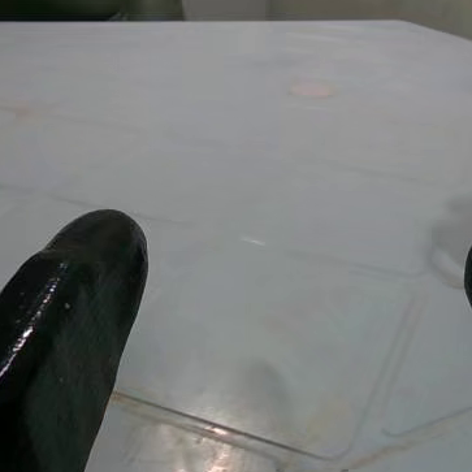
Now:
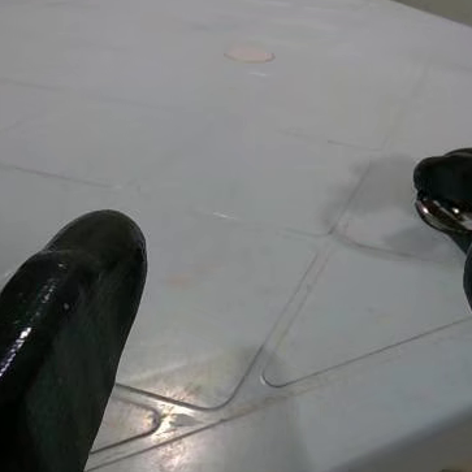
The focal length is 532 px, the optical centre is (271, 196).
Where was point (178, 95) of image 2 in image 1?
[250, 133]
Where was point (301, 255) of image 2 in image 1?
[396, 296]
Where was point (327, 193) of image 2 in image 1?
[412, 231]
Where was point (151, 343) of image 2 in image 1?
[261, 388]
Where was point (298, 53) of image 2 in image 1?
[360, 88]
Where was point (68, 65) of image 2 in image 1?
[140, 105]
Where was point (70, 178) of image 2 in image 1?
[159, 218]
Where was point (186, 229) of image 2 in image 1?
[278, 269]
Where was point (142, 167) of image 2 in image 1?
[225, 206]
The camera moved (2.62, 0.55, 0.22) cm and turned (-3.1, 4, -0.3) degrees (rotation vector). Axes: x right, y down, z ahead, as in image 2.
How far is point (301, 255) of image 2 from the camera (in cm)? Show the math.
In image 1: (396, 296)
Lens distortion: small
With the camera's turn undone = (396, 296) rotated by (3.1, -4, 0.3) degrees = (356, 266)
Shift in x = 356 − 301 = 55 px
Pixels from centre = 356 − 271 = 85 px
Depth = (focal length × move right − pixels from centre × move ahead) / shift = (532 × 2.62 − 85 × 0.22) / 55 = (1393.84 − 18.7) / 55 = 1375.14 / 55 = 25.0 cm
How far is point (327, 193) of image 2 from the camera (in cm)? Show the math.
In image 1: (412, 231)
Lens distortion: small
With the camera's turn undone = (412, 231) rotated by (3.1, -4, 0.3) degrees = (373, 202)
Shift in x = 373 − 327 = 46 px
Pixels from centre = 373 − 271 = 102 px
Depth = (focal length × move right − pixels from centre × move ahead) / shift = (532 × 2.62 − 102 × 0.22) / 46 = (1393.84 − 22.44) / 46 = 1371.4 / 46 = 29.8 cm
